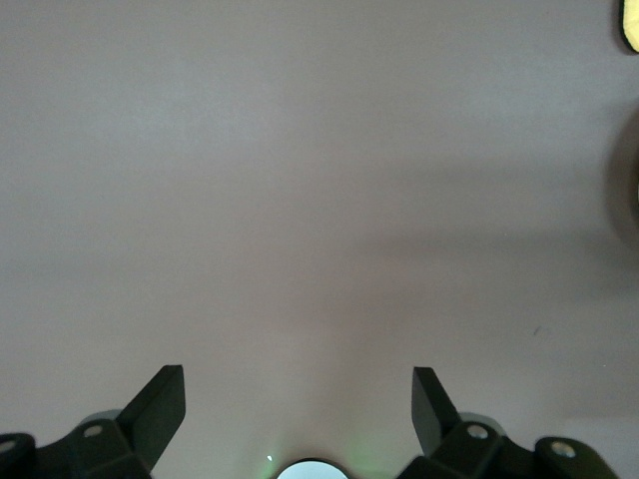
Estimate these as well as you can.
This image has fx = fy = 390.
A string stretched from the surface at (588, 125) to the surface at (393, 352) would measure 45 cm.
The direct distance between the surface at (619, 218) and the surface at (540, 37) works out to 29 cm.
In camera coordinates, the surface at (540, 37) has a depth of 52 cm.
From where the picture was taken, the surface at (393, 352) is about 64 cm away.
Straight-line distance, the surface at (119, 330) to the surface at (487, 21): 72 cm.
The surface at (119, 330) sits 64 cm from the camera.
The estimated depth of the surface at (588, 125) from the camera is 54 cm.
